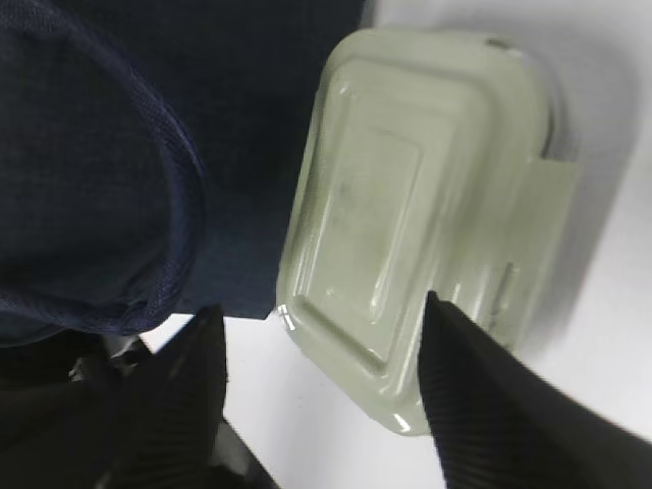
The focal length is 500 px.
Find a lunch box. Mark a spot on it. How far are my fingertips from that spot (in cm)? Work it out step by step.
Where the fingertips would meet: at (323, 330), depth ≈ 12.1 cm
Lunch box: at (408, 204), depth ≈ 17.2 cm
Forward = object depth − fingertip depth = 17.2 − 12.1 = 5.1 cm
Right of the fingertips ≈ 2.9 cm
Down from the fingertips ≈ -3.3 cm
Total distance = √(forward² + right² + down²) = √(5.1² + 2.9² + (-3.3)²) = 6.7 cm
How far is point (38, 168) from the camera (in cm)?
18.5
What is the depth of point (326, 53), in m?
0.25
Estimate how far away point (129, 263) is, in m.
0.23
